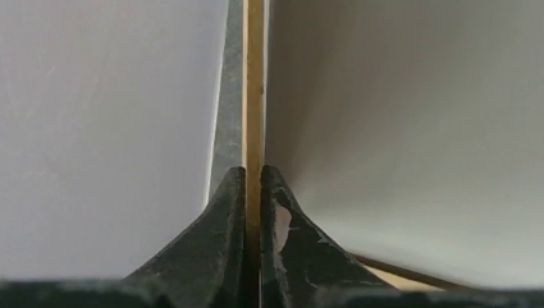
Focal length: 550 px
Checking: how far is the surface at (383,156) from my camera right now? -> 40.1 cm.
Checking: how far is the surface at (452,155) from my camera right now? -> 35.4 cm.
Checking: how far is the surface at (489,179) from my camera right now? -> 33.4 cm.
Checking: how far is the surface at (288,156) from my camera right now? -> 49.0 cm.
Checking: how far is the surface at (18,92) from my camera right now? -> 53.7 cm.
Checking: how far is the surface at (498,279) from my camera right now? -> 33.3 cm.
